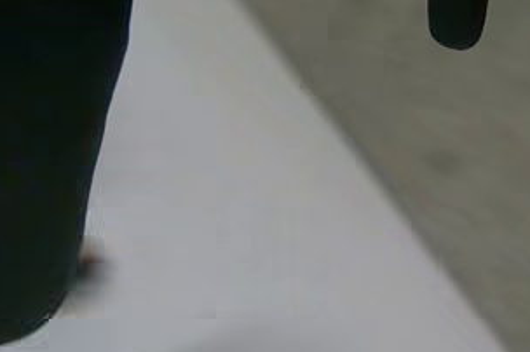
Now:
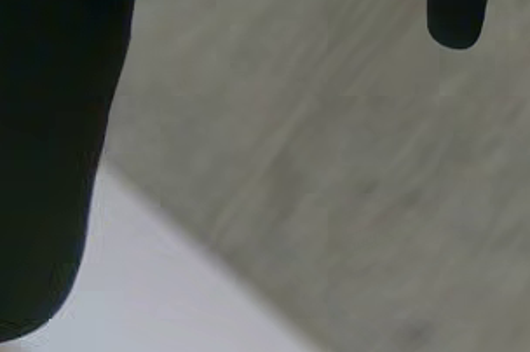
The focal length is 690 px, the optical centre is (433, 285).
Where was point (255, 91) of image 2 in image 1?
out of view
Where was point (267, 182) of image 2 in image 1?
out of view
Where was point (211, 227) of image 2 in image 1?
[277, 27]
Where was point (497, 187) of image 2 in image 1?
out of view
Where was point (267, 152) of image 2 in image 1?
out of view
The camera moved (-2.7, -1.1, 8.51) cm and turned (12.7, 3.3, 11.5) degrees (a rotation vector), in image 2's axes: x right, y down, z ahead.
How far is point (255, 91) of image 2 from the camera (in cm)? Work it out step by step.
Same point in image 1: out of view, so can't triangulate
Depth ~ 62.6 cm
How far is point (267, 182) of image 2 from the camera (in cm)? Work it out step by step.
Same point in image 1: out of view, so can't triangulate
Depth ~ 63.1 cm
